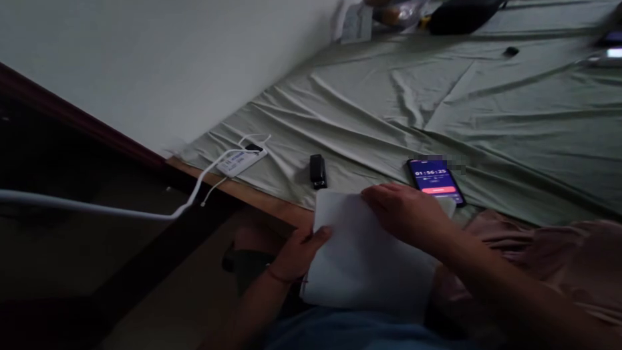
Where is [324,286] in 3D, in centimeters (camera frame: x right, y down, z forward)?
(2.5, 26.6, 35.7)

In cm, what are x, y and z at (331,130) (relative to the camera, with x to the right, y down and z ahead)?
(6.2, -17.5, 64.5)

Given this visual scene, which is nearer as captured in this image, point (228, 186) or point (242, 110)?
point (228, 186)

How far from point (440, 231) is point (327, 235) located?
0.517 feet

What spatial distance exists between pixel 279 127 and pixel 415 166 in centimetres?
45.2

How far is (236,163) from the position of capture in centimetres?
60.7

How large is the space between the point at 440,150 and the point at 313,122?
381mm

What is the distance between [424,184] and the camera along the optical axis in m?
0.453

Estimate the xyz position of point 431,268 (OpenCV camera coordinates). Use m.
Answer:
(0.190, 0.194, 0.309)

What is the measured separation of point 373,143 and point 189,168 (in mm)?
582

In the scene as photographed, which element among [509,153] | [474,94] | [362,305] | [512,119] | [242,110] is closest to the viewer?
[362,305]

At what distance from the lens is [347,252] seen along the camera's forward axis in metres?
0.333

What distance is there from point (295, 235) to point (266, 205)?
19.4cm

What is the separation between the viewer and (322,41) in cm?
115.5

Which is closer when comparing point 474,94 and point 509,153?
point 509,153

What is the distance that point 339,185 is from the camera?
0.500 meters

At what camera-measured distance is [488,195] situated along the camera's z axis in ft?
1.320

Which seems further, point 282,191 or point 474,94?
point 474,94

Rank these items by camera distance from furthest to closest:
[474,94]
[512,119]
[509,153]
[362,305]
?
[474,94] > [512,119] > [509,153] > [362,305]

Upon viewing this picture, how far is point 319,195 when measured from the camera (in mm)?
311

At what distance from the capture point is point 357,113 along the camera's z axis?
671 mm

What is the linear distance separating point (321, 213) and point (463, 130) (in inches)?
19.04

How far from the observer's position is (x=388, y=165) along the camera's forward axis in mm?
511
